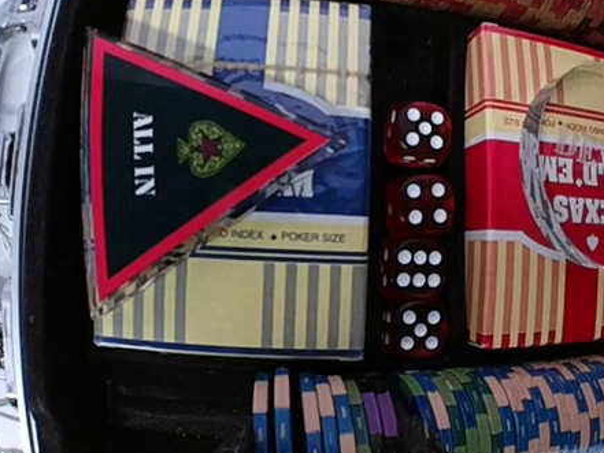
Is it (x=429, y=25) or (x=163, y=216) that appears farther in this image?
(x=429, y=25)

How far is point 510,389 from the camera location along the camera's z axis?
0.103 metres

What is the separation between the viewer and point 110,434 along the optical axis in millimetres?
118

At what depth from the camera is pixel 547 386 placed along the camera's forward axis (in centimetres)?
10.4

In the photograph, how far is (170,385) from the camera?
0.404 feet

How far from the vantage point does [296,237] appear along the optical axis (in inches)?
4.20

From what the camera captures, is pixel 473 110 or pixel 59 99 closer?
pixel 59 99

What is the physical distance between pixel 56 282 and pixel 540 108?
12.9cm

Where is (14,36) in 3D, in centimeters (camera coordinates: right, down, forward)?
(-9.8, -6.3, 12.8)

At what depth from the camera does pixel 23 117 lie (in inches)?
3.86

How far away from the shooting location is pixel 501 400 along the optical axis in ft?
0.329

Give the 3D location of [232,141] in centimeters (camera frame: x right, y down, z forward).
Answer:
(-1.5, -1.8, 9.7)

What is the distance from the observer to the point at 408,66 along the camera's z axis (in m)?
0.124

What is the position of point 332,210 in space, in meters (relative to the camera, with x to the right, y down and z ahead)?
(0.007, -0.004, 0.108)

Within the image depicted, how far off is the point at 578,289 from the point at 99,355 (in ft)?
0.423

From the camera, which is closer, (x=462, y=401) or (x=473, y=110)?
(x=462, y=401)

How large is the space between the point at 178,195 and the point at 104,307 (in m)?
0.031

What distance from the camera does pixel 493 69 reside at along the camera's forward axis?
0.114 meters

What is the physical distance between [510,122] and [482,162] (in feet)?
0.044

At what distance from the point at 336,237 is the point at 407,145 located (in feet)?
0.109
